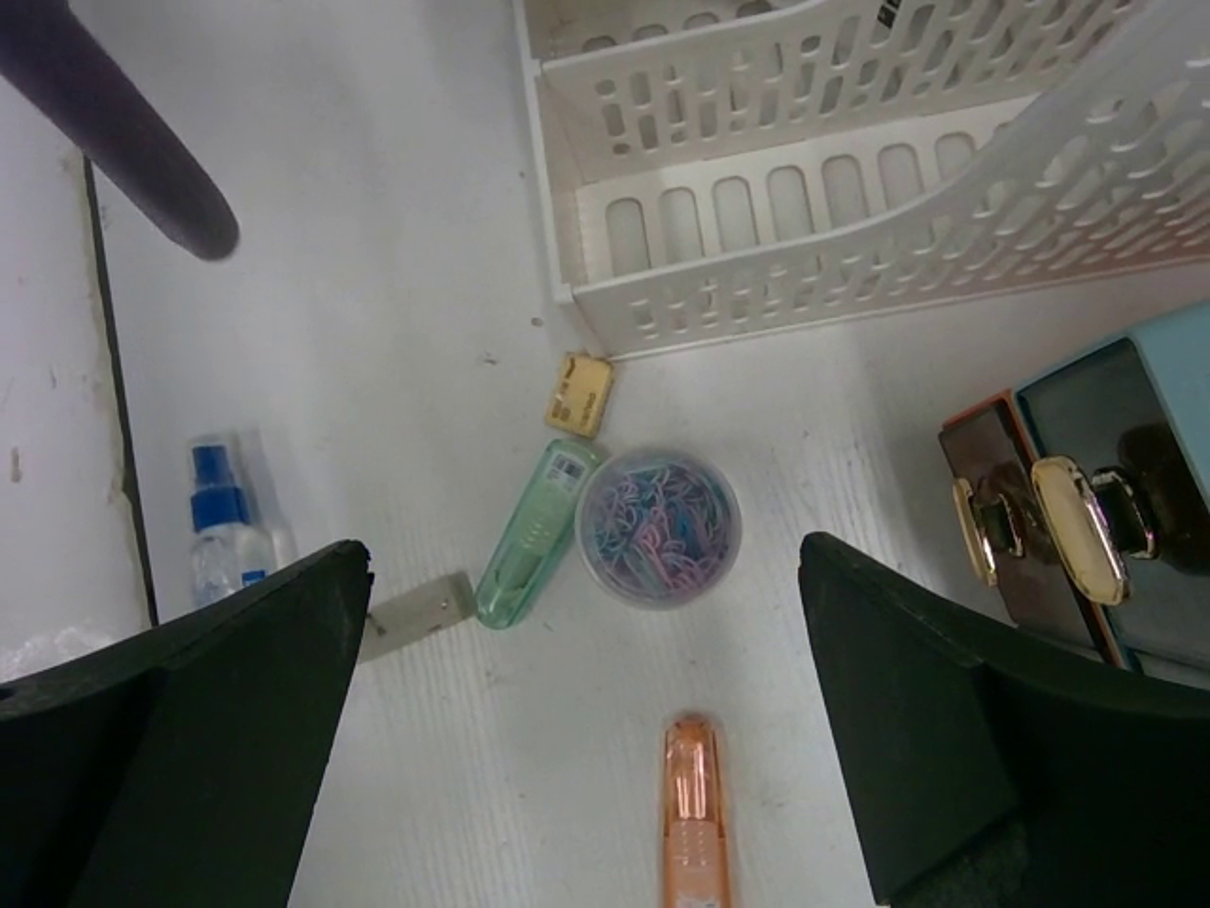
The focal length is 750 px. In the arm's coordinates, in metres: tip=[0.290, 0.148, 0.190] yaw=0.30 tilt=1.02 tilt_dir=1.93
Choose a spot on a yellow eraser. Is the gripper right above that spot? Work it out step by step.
Yellow eraser: at (581, 392)
Spot straight below the gripper: (635, 560)
Gap right in the image ≈ -0.023 m
Gap up in the image ≈ 0.070 m
Image right, in the arm's axes = (cos(yaw), sin(yaw)) = (cos(0.30), sin(0.30)) = (0.955, 0.296)
Image up, in the arm's axes = (-sin(yaw), cos(yaw)) = (-0.296, 0.955)
Move = gap right × image right + gap up × image up = -0.023 × (0.955, 0.296) + 0.070 × (-0.296, 0.955) = (-0.043, 0.060) m
Target = tip + move = (0.290, 0.148) + (-0.043, 0.060) = (0.247, 0.208) m
Length of the move = √((-0.043)² + 0.060²) = 0.074 m
Lined up (within 0.02 m)? 0.074 ≥ 0.02, so no
